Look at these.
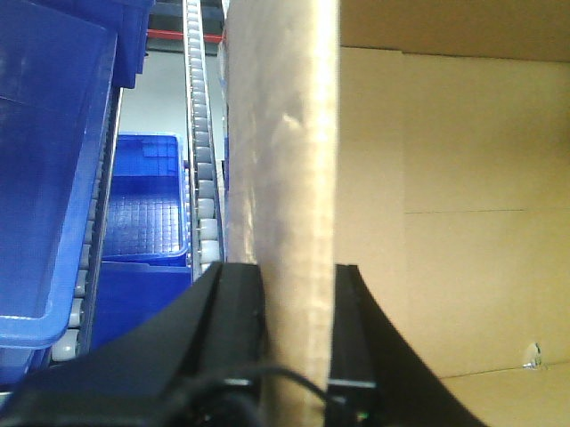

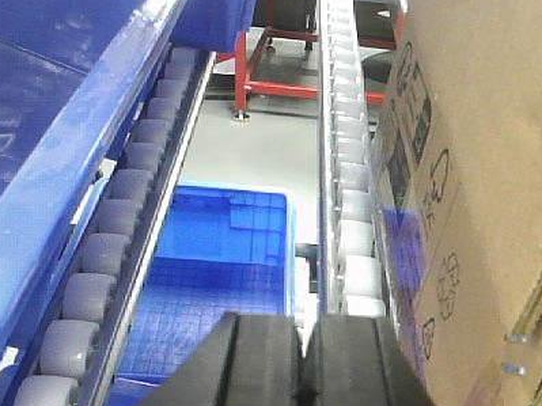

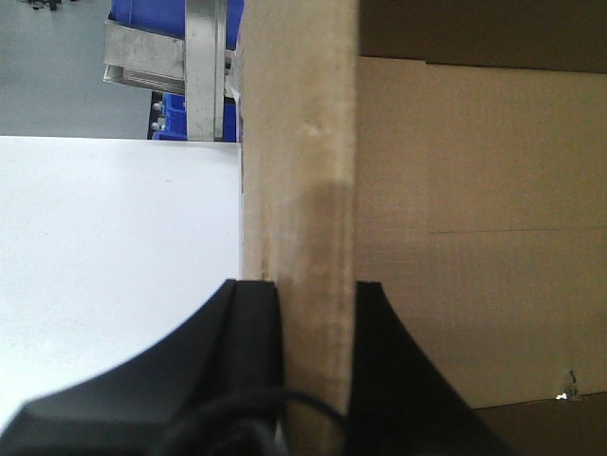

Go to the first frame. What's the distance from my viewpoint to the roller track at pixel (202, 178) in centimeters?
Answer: Around 64.0cm
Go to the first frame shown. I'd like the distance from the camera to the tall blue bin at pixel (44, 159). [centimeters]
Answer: Around 58.5cm
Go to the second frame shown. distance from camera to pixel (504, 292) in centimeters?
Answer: Around 21.0cm
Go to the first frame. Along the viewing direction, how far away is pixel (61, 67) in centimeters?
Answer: Around 62.9cm
